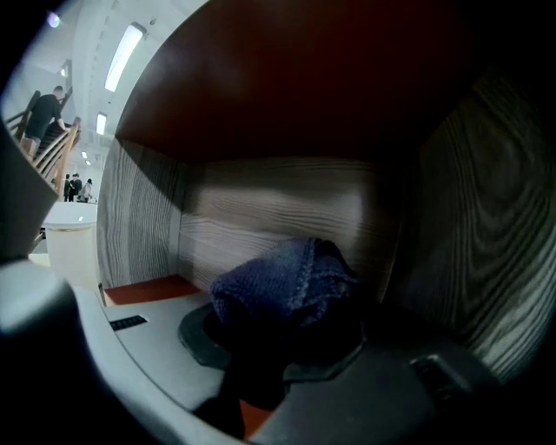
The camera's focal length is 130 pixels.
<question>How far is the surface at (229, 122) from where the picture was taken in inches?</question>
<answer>3.6 in</answer>
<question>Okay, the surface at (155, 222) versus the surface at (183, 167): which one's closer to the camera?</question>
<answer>The surface at (155, 222)</answer>
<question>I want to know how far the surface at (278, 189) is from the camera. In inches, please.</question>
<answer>5.5 in</answer>
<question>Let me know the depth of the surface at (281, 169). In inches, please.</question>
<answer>5.5 in</answer>
